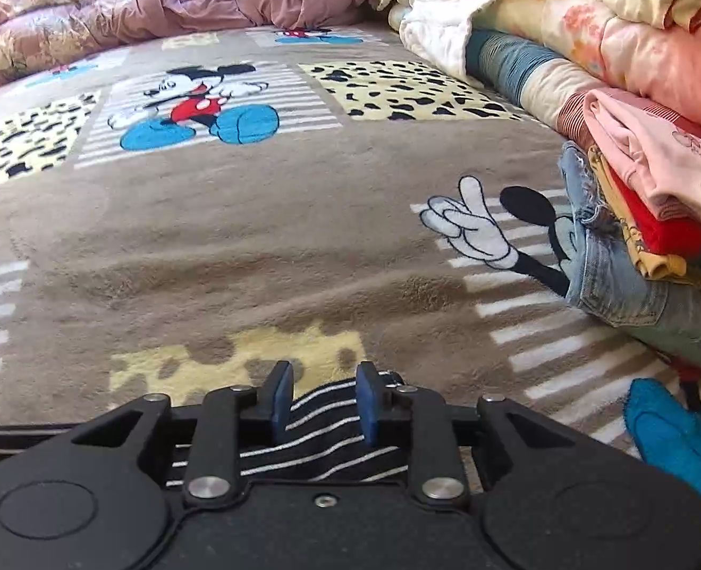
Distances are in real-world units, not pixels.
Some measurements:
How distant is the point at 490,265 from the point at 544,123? 38.3 cm
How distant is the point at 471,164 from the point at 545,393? 26.3 cm
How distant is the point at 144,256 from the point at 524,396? 25.8 cm
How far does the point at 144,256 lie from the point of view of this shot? 24.7 cm
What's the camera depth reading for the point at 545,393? 20.7 cm
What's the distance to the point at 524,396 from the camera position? 20.5 cm
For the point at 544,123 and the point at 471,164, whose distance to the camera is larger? The point at 544,123
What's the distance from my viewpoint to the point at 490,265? 28.0 cm
